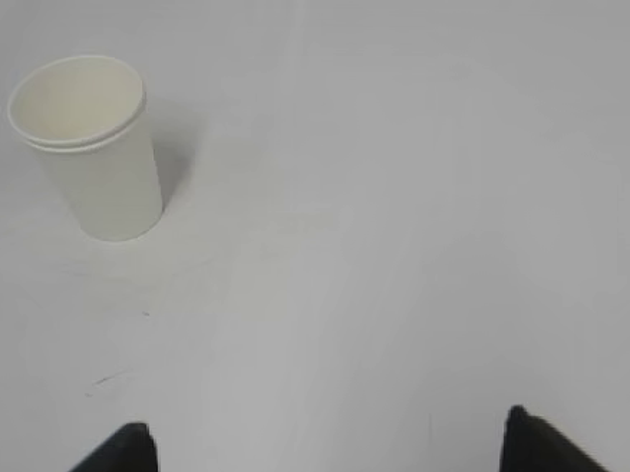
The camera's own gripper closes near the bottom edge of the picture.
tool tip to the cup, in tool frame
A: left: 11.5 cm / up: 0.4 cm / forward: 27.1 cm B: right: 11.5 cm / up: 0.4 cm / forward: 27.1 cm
A

